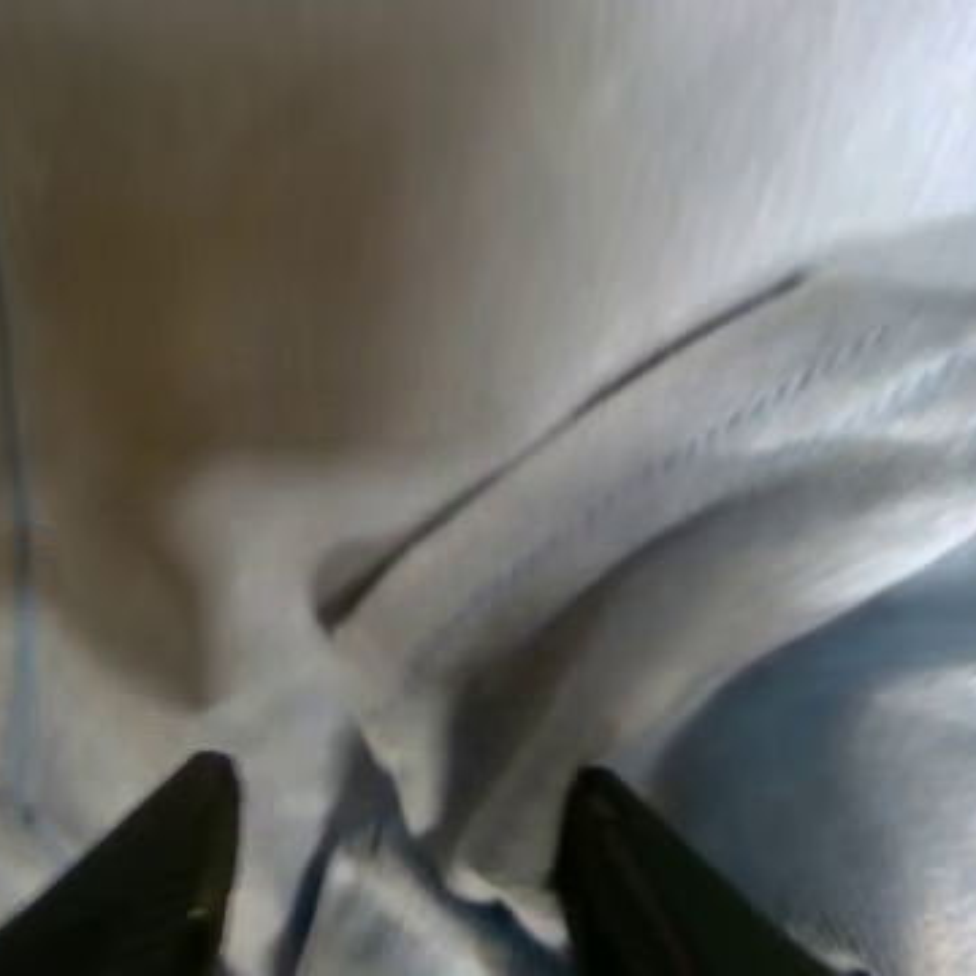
Going by the hand-eye camera, the hand must shift toward the grey cloth at (x=315, y=310) up.
The lateral shift required before the jaws line up with the grey cloth at (x=315, y=310) is 0.9 centimeters left.
Counting only the direction the gripper points, the grey cloth at (x=315, y=310) is ahead of the jaw tips by 2.6 centimeters.
